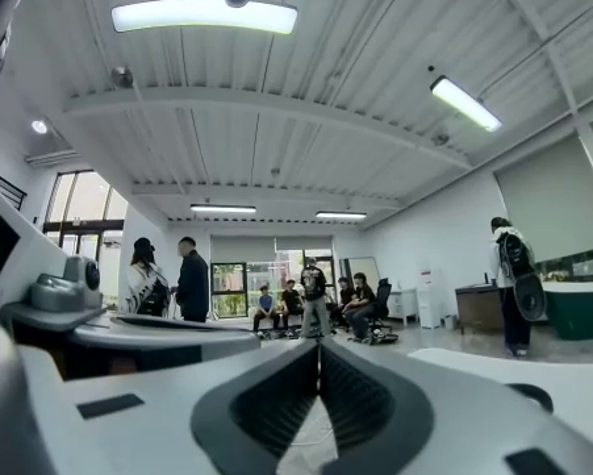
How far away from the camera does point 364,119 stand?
1.981m

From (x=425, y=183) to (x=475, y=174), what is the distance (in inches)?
40.39

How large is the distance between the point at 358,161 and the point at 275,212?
2.480 metres

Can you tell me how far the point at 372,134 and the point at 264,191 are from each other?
2155mm

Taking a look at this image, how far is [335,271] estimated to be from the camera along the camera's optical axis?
17.435 feet

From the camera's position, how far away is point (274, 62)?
1435mm

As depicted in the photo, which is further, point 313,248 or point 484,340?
point 313,248

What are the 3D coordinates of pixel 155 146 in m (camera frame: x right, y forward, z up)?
(-1.922, 2.315, 1.211)

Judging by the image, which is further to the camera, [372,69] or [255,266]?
[255,266]

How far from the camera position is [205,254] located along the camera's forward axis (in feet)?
16.085

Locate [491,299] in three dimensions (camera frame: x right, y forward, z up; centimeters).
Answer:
(270.9, 194.8, -88.0)

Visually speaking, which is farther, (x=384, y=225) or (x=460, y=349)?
(x=384, y=225)

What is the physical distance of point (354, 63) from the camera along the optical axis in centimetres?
140.8

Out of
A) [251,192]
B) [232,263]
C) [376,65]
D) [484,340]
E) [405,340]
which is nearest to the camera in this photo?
[376,65]

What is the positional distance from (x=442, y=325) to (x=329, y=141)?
385.0 cm

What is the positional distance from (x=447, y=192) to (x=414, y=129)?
190.9 cm

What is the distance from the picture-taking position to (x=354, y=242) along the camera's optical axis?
5549 mm

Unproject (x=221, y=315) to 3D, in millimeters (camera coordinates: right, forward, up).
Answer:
(-1936, 4791, -1956)

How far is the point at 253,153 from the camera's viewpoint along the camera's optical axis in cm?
268.7

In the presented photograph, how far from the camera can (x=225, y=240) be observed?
509.6 cm

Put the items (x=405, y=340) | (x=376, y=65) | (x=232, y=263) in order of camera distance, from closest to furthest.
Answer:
1. (x=376, y=65)
2. (x=405, y=340)
3. (x=232, y=263)

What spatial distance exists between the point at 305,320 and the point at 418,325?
2.311m

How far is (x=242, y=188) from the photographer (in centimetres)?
351.4
